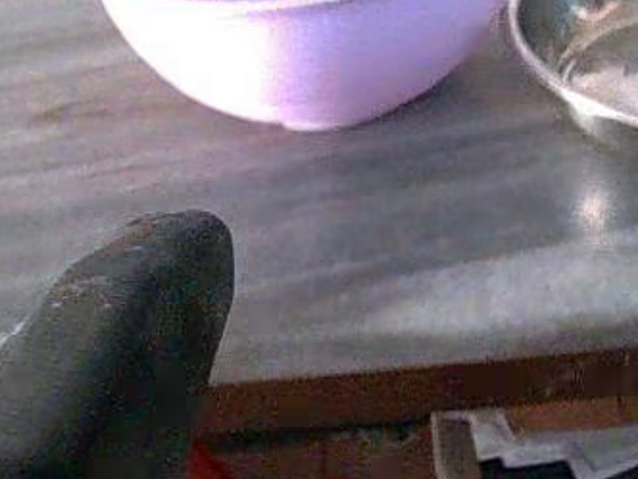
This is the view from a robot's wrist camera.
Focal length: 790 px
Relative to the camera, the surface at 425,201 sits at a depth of 22.4 cm.
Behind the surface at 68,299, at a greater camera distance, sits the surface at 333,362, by 12.7 cm.
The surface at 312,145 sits 25.3 cm from the camera.
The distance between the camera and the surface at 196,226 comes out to 9.6 cm.
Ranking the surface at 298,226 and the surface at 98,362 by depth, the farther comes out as the surface at 298,226.
